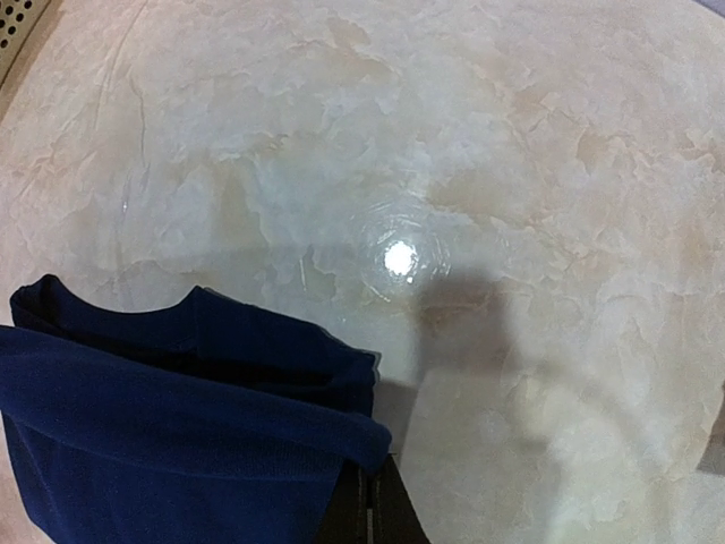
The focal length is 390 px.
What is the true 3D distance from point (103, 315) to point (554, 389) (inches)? 9.4
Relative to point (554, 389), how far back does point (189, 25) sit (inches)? 1.6
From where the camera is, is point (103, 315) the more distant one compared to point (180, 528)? yep
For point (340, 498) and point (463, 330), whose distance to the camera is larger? point (463, 330)
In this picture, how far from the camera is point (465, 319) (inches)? 6.2
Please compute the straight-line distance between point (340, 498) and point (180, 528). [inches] 6.2
